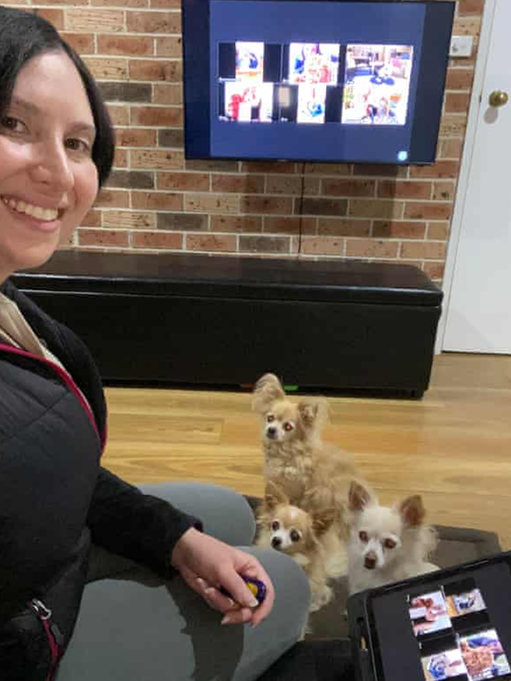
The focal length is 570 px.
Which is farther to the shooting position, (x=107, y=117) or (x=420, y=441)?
(x=420, y=441)

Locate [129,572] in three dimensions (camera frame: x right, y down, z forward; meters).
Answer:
(-0.19, 0.36, 0.87)

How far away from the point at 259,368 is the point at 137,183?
1034 millimetres

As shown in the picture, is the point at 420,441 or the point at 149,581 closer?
the point at 149,581

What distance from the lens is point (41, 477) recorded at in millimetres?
621

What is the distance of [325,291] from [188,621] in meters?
1.51

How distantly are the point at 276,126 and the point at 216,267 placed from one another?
61 centimetres

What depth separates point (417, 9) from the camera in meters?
2.05

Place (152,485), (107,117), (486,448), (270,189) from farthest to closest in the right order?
(270,189), (486,448), (152,485), (107,117)

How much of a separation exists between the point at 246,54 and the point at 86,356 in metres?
1.73

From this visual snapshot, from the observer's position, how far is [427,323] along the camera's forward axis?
216cm

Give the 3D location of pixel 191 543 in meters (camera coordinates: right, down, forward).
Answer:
(-0.10, 0.31, 0.85)

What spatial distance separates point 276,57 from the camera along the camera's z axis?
214 centimetres

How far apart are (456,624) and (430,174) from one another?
6.81ft

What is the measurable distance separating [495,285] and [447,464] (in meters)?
1.13

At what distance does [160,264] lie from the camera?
2375 mm

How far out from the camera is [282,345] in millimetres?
2225

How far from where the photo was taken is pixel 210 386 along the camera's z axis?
2362 millimetres

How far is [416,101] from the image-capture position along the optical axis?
2183 millimetres

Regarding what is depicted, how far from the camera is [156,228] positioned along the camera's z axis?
262 centimetres

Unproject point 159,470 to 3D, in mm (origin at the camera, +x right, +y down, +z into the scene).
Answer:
(-301, 408, 1779)

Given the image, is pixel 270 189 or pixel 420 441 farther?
pixel 270 189

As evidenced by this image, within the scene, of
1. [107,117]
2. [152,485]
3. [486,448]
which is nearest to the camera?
[107,117]
